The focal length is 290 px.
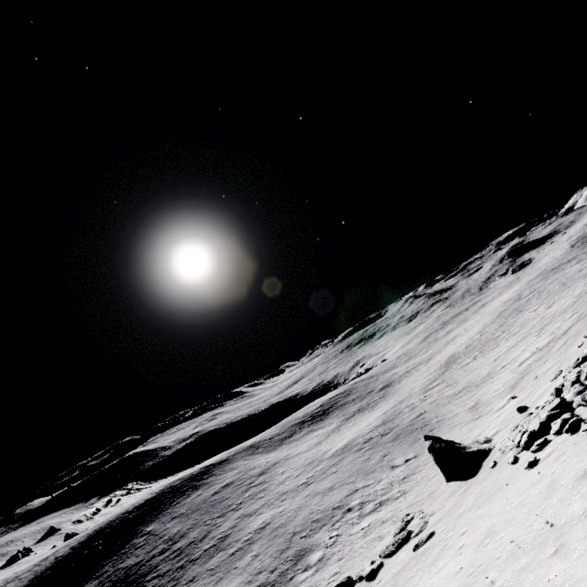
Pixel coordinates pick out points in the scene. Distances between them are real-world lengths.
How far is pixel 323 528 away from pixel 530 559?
718 inches

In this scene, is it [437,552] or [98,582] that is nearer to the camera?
[437,552]

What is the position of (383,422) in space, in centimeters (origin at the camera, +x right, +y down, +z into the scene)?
(1042, 1486, 3384)

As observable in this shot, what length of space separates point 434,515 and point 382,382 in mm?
55116

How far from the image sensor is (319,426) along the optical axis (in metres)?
56.9

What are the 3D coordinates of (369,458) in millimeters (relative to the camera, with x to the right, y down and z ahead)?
(6808, 14812, 26406)

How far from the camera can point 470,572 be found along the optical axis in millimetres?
7324

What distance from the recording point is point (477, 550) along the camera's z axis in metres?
7.93

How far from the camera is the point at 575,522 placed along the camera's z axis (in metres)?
5.78

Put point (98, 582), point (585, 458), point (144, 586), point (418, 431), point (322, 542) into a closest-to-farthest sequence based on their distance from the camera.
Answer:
point (585, 458) → point (322, 542) → point (418, 431) → point (144, 586) → point (98, 582)

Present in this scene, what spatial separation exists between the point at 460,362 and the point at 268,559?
108 ft

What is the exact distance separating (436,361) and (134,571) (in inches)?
2009

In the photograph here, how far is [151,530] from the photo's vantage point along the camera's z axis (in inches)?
1638

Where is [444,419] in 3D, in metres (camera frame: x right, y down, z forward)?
(13.06, 10.92, 25.41)

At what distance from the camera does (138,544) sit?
1567 inches

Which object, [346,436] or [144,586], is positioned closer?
[144,586]

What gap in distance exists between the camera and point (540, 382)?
18.8m

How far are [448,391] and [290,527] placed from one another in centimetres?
2065

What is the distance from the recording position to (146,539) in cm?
3972

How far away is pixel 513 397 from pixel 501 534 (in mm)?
15890

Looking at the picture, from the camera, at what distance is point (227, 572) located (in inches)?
901

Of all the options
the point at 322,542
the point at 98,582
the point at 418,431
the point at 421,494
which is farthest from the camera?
the point at 98,582
